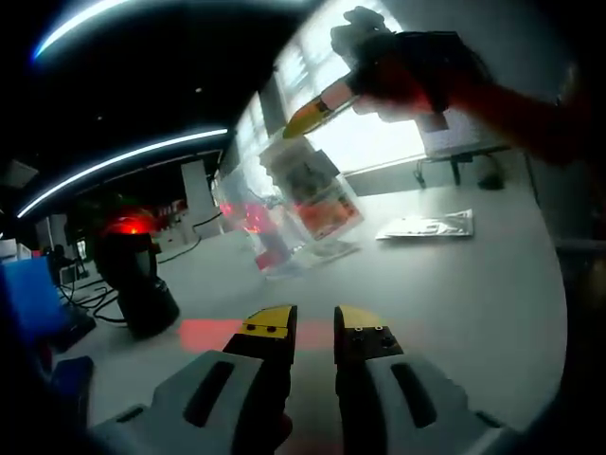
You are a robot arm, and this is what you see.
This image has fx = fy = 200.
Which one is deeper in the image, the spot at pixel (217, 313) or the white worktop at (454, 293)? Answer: The spot at pixel (217, 313) is the farther one.
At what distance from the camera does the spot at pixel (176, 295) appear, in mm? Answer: 300mm from the camera.
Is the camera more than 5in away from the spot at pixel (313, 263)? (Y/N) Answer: Y
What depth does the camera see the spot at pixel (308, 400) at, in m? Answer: About 0.087m.
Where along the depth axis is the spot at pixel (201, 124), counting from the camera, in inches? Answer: Maybe 112.3in.
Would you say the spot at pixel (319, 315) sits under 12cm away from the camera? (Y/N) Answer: N
